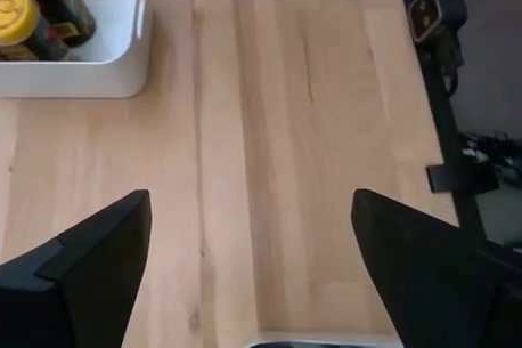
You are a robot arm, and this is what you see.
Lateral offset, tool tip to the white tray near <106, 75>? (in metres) My estimate is 0.108 metres to the left.
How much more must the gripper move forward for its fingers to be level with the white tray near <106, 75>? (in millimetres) 234 millimetres along the approach axis.
